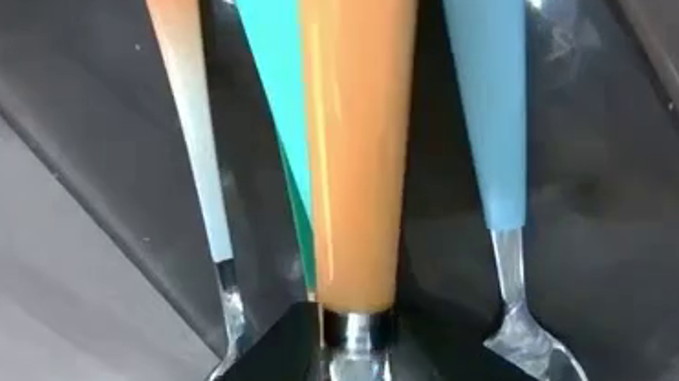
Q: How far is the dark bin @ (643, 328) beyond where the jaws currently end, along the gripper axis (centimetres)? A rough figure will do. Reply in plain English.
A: The along-axis distance from the fingertips to the dark bin @ (643, 328) works out to 3 centimetres.
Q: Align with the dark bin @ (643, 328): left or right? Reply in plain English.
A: Relative to the gripper, the dark bin @ (643, 328) is on the right.
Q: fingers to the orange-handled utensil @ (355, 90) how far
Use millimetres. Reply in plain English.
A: Measured from the fingertips, the orange-handled utensil @ (355, 90) is 51 millimetres away.
